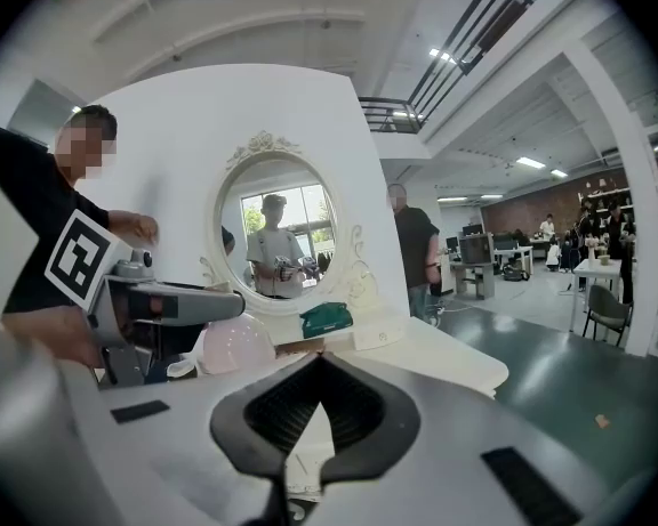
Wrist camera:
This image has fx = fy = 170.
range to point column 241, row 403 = 0.051 m.
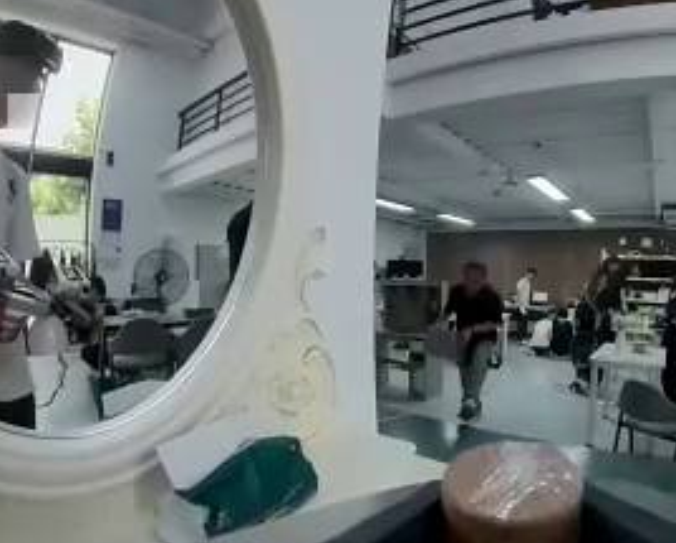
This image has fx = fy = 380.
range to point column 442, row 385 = 3.883 m.
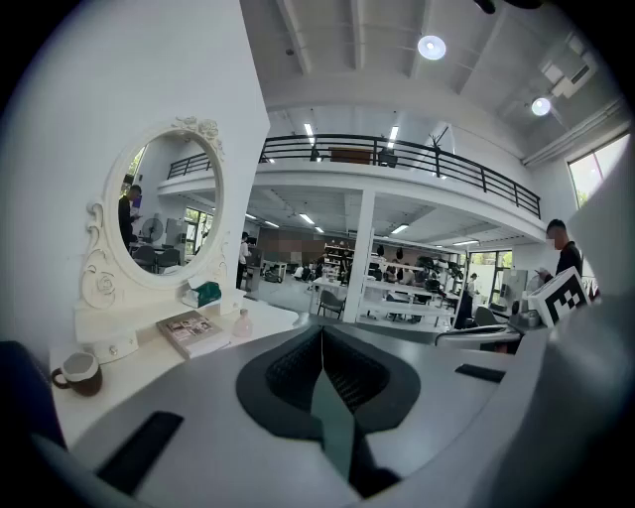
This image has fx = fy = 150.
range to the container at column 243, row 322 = 0.507 m.
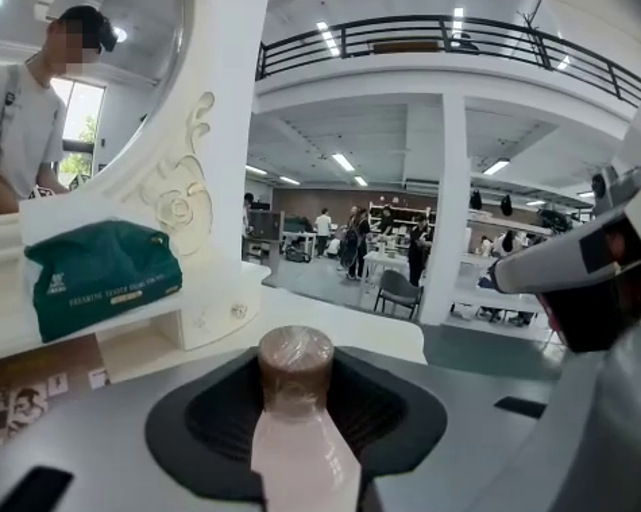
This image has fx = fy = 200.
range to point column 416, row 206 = 4.296 m.
